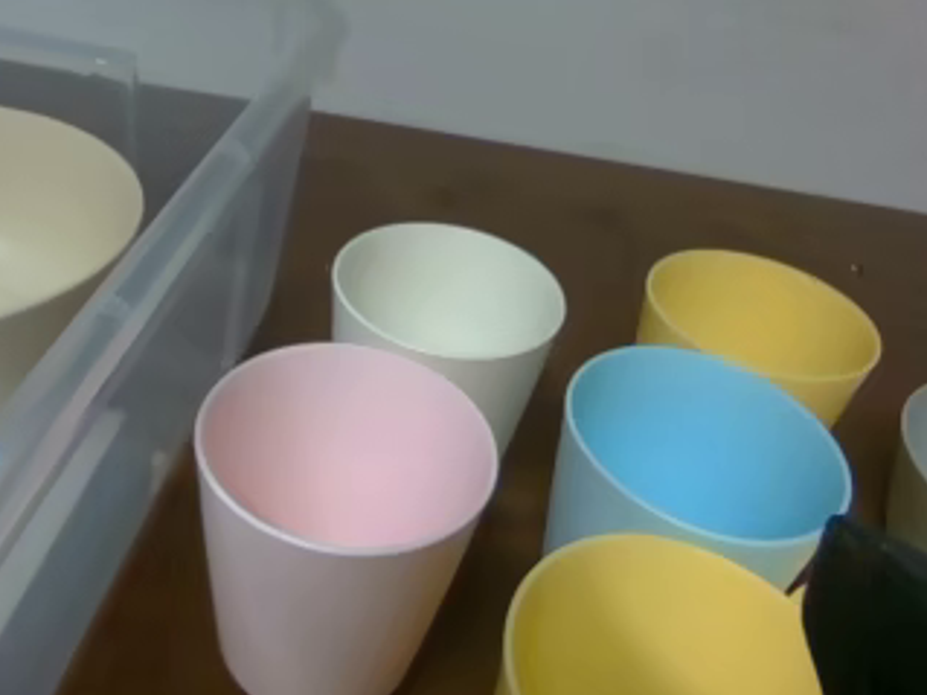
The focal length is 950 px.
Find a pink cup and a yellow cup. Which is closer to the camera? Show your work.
Pink cup: pixel (347, 463), depth ≈ 28.4 cm
Yellow cup: pixel (736, 306), depth ≈ 35.1 cm
Compare the depths: 28.4 < 35.1
Closer to the camera: pink cup
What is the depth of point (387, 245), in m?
0.34
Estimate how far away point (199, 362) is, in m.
0.33
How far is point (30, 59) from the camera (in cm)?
41.0
